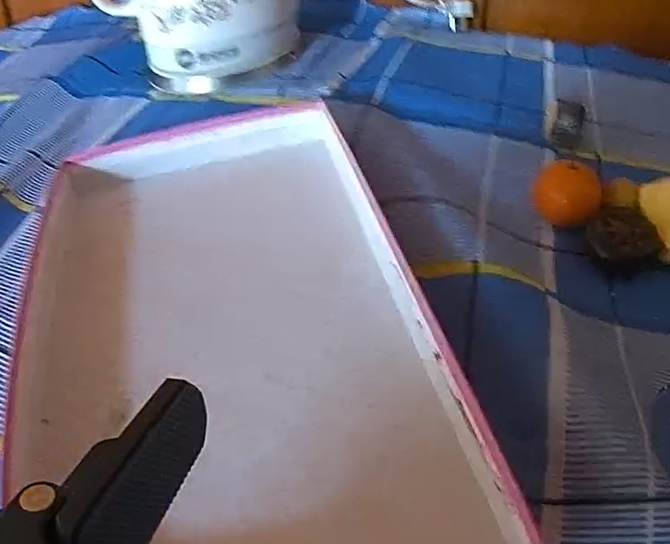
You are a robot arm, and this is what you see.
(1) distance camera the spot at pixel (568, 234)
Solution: about 28.7 centimeters
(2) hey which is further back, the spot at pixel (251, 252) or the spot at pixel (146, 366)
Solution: the spot at pixel (251, 252)
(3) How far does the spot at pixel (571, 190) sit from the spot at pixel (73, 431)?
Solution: about 28.5 centimeters
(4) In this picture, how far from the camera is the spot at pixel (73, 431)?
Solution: about 21.7 centimeters
